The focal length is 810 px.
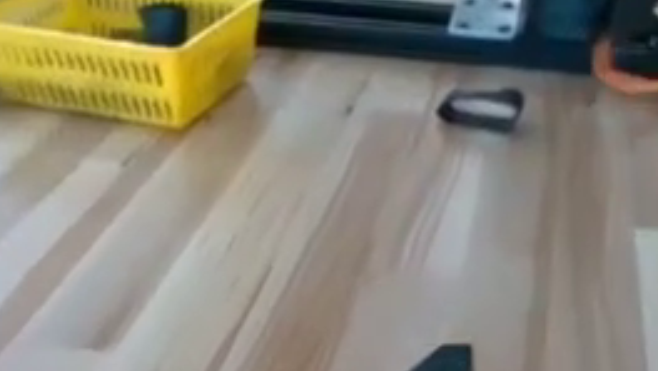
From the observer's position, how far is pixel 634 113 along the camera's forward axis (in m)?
0.520

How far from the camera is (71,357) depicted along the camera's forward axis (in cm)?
35.5

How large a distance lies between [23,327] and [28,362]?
0.023 metres

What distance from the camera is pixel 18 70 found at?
0.541 meters

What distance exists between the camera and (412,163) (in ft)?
1.565

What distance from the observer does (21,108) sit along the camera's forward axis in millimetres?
559

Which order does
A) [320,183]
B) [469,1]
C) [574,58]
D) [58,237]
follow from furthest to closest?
[469,1] > [574,58] > [320,183] > [58,237]

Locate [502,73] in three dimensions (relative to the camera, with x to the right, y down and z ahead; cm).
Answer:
(12.6, -8.2, 58.3)

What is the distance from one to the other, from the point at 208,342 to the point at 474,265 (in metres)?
0.127

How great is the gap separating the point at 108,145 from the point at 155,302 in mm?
159

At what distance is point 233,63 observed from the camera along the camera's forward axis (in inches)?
22.16

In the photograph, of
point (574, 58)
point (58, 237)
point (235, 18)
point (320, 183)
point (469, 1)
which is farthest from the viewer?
point (469, 1)

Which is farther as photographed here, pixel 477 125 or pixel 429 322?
pixel 477 125

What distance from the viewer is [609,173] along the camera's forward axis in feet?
1.500

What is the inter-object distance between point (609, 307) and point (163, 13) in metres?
0.346

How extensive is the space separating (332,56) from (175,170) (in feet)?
0.597

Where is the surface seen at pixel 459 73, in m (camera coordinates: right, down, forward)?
(0.095, -0.081, 0.585)

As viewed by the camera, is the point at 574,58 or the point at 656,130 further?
the point at 574,58

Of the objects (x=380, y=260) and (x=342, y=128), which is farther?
(x=342, y=128)

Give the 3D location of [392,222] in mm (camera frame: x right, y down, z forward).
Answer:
(34, 20, 426)

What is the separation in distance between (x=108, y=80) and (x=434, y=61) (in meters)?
0.224

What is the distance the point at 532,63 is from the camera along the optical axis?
1.929ft

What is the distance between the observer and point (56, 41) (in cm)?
51.4
